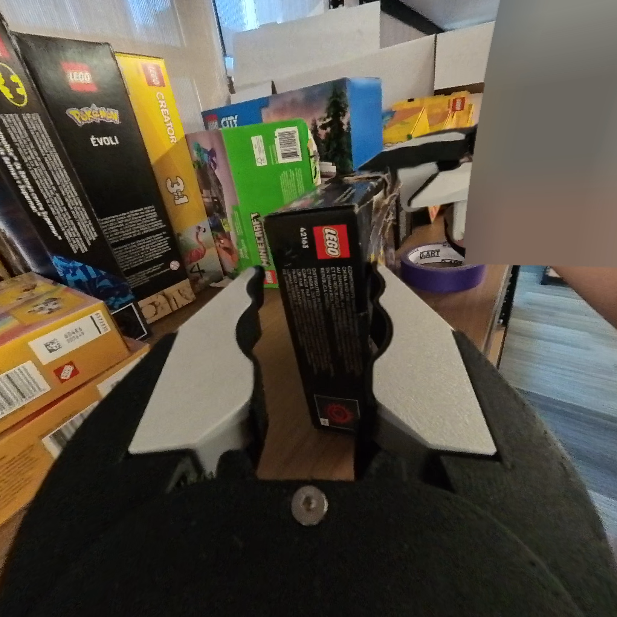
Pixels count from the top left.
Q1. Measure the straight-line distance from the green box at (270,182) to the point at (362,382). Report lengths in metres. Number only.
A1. 0.254

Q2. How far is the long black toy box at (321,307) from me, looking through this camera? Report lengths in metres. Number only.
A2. 0.148

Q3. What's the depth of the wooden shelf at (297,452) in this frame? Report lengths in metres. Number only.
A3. 0.194

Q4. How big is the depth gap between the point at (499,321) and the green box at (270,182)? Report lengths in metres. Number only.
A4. 0.742

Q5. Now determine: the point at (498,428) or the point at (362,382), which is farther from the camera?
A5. point at (362,382)

